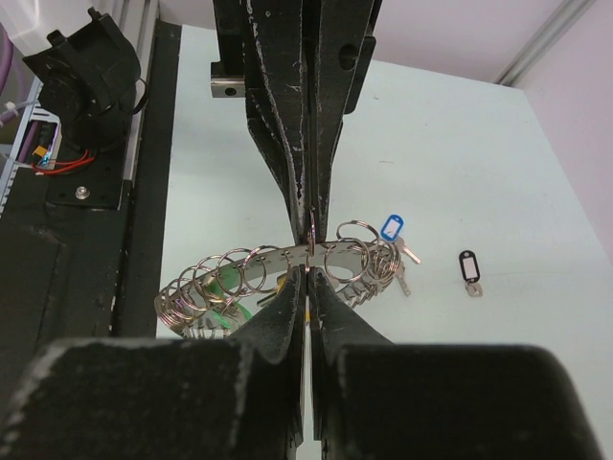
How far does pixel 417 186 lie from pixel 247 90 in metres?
0.448

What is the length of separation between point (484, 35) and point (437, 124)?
0.243 m

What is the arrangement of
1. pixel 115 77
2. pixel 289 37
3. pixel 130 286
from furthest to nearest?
pixel 130 286, pixel 115 77, pixel 289 37

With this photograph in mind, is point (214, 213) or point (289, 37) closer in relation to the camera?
point (289, 37)

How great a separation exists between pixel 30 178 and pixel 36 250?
9.0 cm

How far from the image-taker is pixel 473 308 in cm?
50.0

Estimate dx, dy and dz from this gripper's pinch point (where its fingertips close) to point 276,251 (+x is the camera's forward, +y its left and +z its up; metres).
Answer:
(0.020, 0.014, 0.008)

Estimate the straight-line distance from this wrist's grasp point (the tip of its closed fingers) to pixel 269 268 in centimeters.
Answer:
2.5

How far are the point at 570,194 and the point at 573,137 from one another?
110mm

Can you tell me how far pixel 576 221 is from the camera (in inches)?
25.38

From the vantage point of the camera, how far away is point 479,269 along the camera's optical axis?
0.534 m

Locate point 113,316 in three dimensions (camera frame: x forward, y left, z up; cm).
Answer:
(37.1, 19.7, -8.4)

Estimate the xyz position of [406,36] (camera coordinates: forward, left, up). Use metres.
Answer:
(0.723, -0.187, 0.381)

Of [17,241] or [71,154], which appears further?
[71,154]

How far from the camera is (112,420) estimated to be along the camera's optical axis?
30 millimetres

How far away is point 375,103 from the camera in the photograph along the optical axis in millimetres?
641

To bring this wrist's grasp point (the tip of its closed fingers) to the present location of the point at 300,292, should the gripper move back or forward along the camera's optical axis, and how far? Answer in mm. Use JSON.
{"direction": "back", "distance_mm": 36}

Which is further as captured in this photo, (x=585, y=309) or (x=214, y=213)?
(x=585, y=309)

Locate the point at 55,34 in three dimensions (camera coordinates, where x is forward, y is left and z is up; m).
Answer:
(0.314, 0.216, 0.167)

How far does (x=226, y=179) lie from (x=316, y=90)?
354mm

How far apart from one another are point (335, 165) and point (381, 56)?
1.139 ft

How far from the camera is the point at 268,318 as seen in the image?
0.093 metres

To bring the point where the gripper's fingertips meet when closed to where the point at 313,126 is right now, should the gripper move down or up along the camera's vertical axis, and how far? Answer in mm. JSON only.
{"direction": "up", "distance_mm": 61}

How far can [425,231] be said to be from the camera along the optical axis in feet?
1.765

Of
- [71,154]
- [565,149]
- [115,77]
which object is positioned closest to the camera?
[115,77]

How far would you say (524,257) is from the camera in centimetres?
57.1

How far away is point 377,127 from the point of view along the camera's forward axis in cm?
61.4
